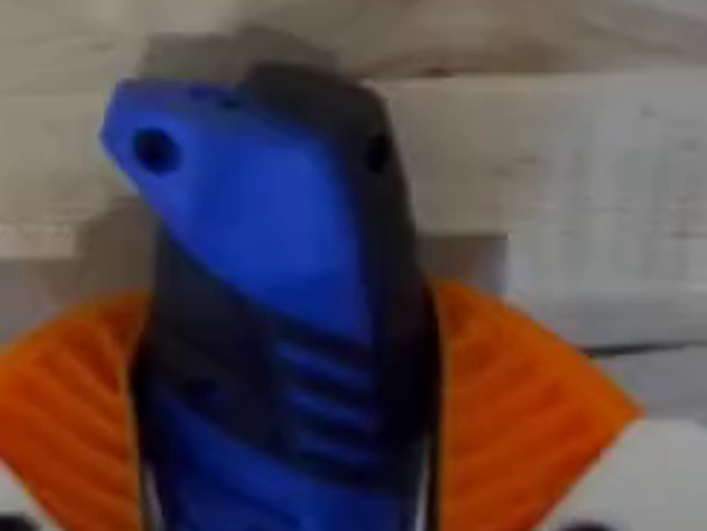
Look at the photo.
**Please report the distance between the lens and pixel x=647, y=220. A rough figure will do. Answer in a sentence.**
The distance from the camera to pixel x=647, y=220 is 205 millimetres.

**Check if pixel x=659, y=223 is closer to camera than pixel x=341, y=278.**
Nope.

**How far from the camera would you say pixel x=647, y=47 is? A rough figure will do. Answer in a sentence.**
In camera coordinates, pixel x=647, y=47 has a depth of 190 millimetres.

**What depth does the camera see pixel x=543, y=36 at? A rough figure will do. Answer in a sentence.**
Looking through the camera, pixel x=543, y=36 is about 186 millimetres away.

**dist pixel x=659, y=223 to pixel x=647, y=47? A rough figure will do. Answer in a sentence.**
From pixel x=659, y=223 to pixel x=647, y=47 it is 35 millimetres.

